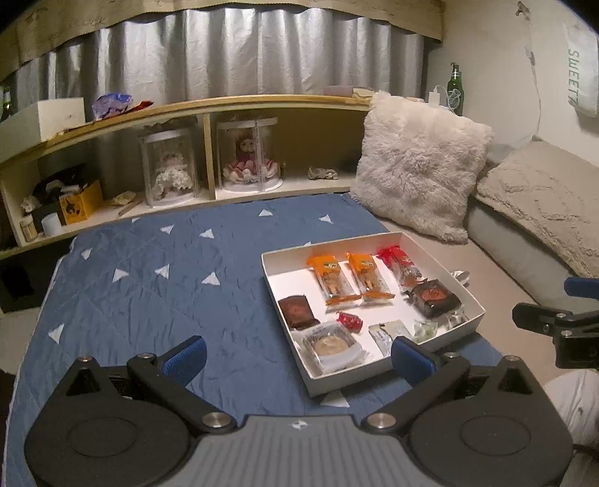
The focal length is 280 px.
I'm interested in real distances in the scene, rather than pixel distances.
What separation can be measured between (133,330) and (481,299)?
0.68 metres

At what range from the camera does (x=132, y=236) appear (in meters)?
0.59

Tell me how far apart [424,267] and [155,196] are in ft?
2.38

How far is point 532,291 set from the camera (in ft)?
1.66

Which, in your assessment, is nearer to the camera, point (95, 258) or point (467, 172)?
point (95, 258)

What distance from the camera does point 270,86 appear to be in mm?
871

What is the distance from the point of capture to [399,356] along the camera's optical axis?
0.12 meters

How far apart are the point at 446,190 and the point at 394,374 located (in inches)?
20.24

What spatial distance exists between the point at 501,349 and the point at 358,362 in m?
0.29

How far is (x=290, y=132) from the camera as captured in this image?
0.93m

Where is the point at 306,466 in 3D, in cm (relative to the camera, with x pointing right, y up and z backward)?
(0.2, -3.9, -4.6)

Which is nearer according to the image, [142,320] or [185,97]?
[142,320]

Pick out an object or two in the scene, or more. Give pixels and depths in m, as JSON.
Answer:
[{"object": "quilted blue bedspread", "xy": [149, 262], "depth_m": 0.526}]

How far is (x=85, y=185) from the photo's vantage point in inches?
26.66

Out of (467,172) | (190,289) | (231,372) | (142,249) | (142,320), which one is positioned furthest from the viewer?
(467,172)

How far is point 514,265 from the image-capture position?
21.89 inches

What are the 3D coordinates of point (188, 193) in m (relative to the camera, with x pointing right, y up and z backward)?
(-0.323, 0.234, -0.751)

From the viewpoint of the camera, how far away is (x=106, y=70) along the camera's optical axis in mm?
608
